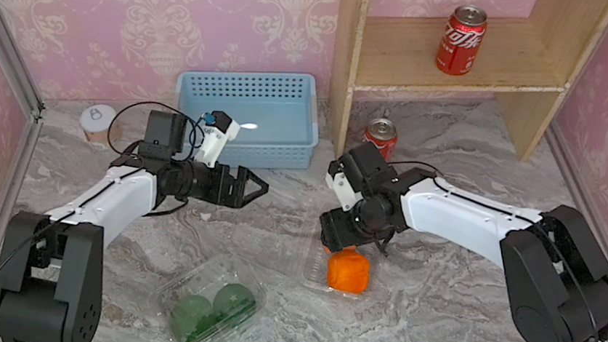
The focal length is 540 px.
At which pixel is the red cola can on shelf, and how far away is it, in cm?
(457, 55), 94.9 cm
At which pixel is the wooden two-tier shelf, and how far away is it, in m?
(532, 63), 0.998 m
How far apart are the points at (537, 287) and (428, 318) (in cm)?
43.2
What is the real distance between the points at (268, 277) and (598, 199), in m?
0.700
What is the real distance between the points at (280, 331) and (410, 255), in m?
0.281
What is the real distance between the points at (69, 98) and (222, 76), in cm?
37.5
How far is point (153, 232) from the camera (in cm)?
101.7
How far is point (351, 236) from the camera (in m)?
0.878
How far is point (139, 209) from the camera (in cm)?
68.3
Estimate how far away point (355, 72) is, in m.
0.942
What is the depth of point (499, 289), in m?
0.945
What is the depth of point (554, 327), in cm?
50.9
